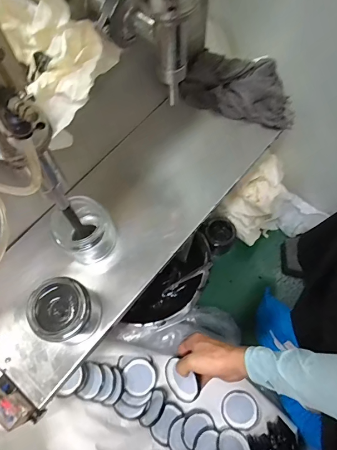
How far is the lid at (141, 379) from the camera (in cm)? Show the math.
Opposite edges: (139, 357), (139, 397)
Real size ≈ 7.4 cm
Apparent size = 397 - 357 = 40 px
Focal length ≈ 340 px
Depth = focal length × real size / apparent size = 340 × 7.4 / 40 = 62.9 cm
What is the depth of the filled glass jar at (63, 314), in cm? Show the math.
Opposite edges: (26, 310), (102, 310)
Real size ≈ 8.6 cm
Apparent size = 102 - 26 = 76 px
Depth = focal length × real size / apparent size = 340 × 8.6 / 76 = 38.5 cm
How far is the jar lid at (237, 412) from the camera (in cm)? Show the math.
Opposite edges: (240, 390), (240, 429)
Real size ≈ 7.3 cm
Apparent size = 429 - 390 = 39 px
Depth = focal length × real size / apparent size = 340 × 7.3 / 39 = 63.6 cm
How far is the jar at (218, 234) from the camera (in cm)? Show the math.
Opposite edges: (219, 217), (219, 255)
Real size ≈ 8.5 cm
Apparent size = 255 - 217 = 38 px
Depth = focal length × real size / apparent size = 340 × 8.5 / 38 = 76.1 cm
